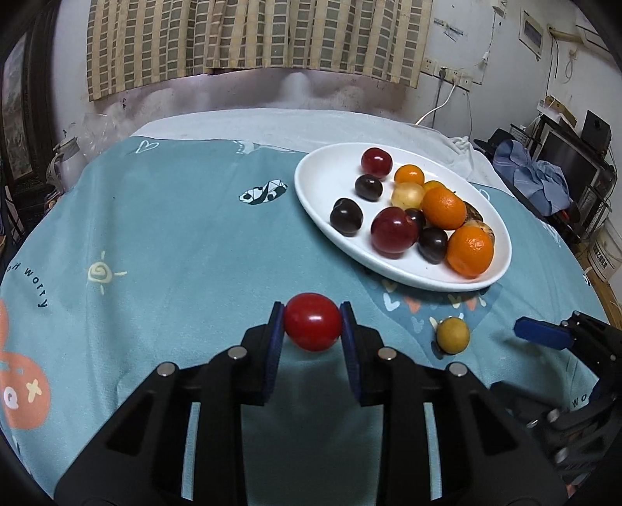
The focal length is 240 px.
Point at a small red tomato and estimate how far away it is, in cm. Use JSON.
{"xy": [312, 322], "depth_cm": 10.7}
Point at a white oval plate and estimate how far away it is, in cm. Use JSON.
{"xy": [323, 183], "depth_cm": 26.0}
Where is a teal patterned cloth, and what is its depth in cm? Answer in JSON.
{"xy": [175, 234], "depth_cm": 19.6}
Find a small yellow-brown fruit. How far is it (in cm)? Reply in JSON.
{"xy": [453, 335], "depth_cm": 13.6}
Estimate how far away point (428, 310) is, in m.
0.169
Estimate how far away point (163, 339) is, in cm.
12.9
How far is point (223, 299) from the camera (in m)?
0.158
